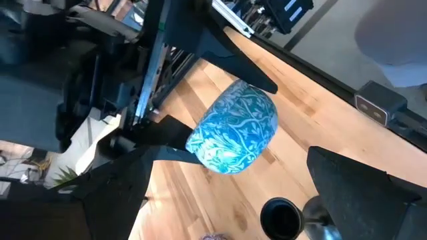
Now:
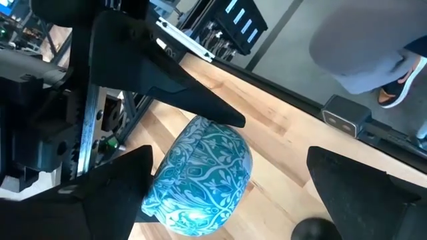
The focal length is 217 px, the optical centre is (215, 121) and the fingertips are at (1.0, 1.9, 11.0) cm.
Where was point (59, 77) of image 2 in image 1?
[134, 36]
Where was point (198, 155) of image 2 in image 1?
[237, 108]
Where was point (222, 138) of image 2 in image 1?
[257, 98]
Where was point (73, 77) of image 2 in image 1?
[143, 36]
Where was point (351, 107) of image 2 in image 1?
[386, 94]
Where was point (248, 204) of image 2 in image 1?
[267, 175]
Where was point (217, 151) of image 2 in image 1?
[252, 107]
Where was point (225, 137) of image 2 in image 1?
[259, 98]
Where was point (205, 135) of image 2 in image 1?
[244, 94]
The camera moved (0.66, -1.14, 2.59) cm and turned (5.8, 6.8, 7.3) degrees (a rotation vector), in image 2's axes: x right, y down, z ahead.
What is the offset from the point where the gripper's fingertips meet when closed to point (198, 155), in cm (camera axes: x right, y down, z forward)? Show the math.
Match in image 1: (237, 108)
Lens distortion: small
Corrected for the turn = (237, 108) rotated by (-5.8, -6.8, -7.3) degrees = (211, 129)
Parallax in y = 129 - 155 = -26 px
Pixels from centre = 129 - 121 = 8 px
Depth = (focal length * move down - pixels from centre * move ahead) / parallax = (217 * (-1.14) - 8 * 2.59) / (-26) = (-247.38 - 20.72) / (-26) = -268.1 / (-26) = 10.3 cm
Right of the camera = (x - centre x) * depth / focal length = (198 - 215) * 10.3 / 217 = -0.8 cm
Down from the camera = (y - centre y) * depth / focal length = (155 - 121) * 10.3 / 217 = 1.6 cm
From the fingertips = (right, down, depth) - fingertips = (-0.8, 1.6, 10.3) - (1.0, 1.9, 11.0) = (-1.8, -0.3, -0.7) cm
Between the fingers? yes
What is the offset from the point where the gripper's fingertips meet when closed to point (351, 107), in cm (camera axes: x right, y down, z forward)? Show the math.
Match in image 1: (386, 94)
Lens distortion: small
Corrected for the turn = (386, 94) rotated by (-5.8, -6.8, -7.3) degrees = (343, 99)
Parallax in x = 343 - 351 = -8 px, too small to triangulate
Estimated depth ≈ 25.4 cm
Right of the camera ≈ 16.2 cm
Down from the camera ≈ -1.7 cm
From the fingertips = (right, down, depth) - fingertips = (16.2, -1.7, 25.4) - (1.0, 1.9, 11.0) = (15.2, -3.6, 14.4) cm
Between the fingers? no
